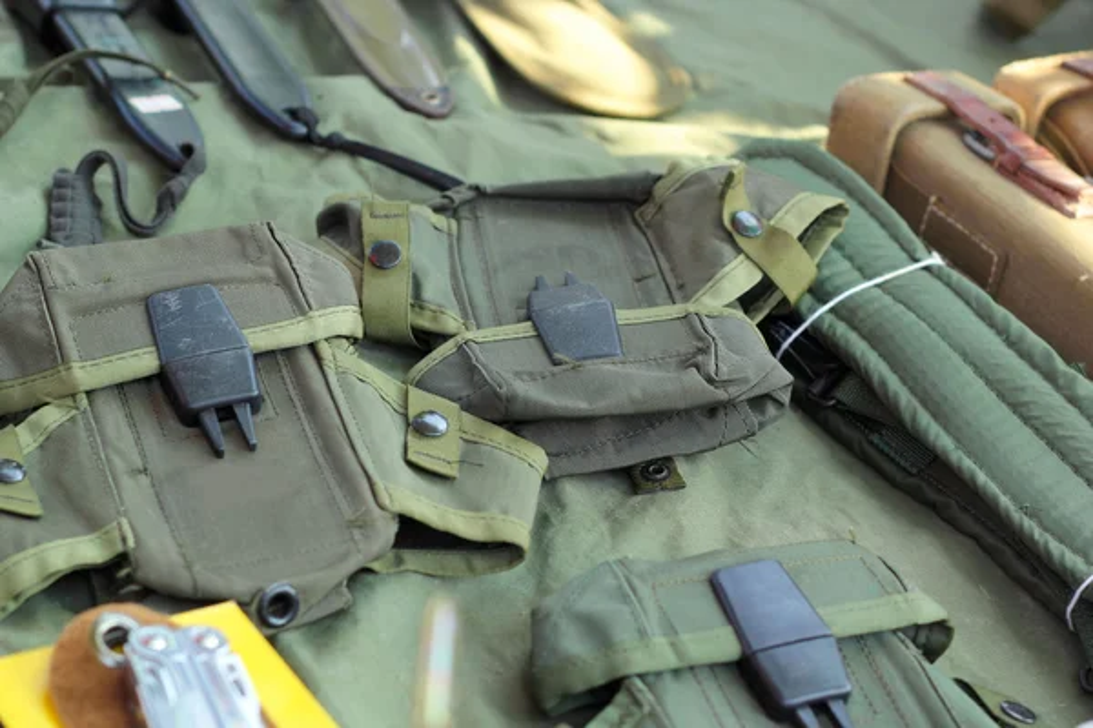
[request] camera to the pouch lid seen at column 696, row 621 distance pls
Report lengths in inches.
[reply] It's roughly 25.9 inches from the lens.
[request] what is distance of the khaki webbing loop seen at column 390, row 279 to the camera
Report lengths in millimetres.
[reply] The camera is 768 millimetres from the khaki webbing loop seen at column 390, row 279.
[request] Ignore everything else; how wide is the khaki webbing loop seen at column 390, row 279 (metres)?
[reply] Probably around 0.020 metres.
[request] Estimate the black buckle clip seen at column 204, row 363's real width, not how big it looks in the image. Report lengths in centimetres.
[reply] Close to 3.4 centimetres.
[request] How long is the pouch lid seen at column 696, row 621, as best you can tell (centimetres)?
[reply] I'd put the pouch lid seen at column 696, row 621 at 14.1 centimetres.
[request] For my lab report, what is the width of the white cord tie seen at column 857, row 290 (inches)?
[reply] Maybe 0.1 inches.
